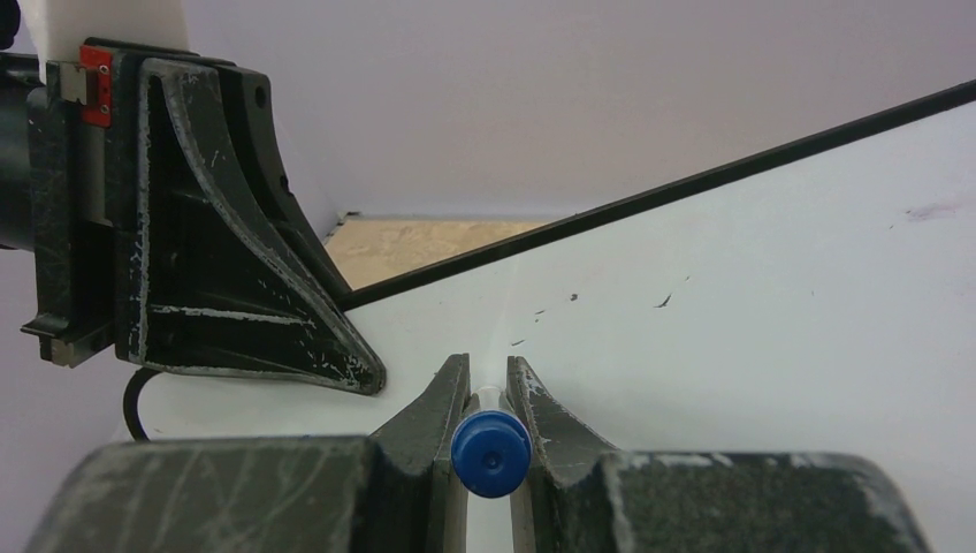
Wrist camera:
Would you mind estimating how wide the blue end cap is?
roughly 1.3 centimeters

